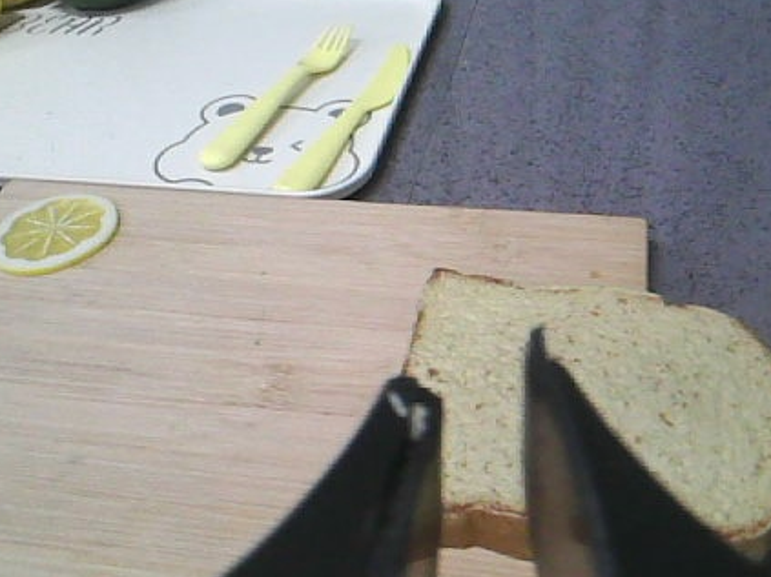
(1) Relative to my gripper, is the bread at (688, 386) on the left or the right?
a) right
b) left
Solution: a) right
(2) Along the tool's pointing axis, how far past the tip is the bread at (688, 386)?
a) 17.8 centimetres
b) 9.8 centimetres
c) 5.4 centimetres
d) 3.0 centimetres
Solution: a) 17.8 centimetres
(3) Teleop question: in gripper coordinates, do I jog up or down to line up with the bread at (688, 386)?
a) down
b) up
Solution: a) down
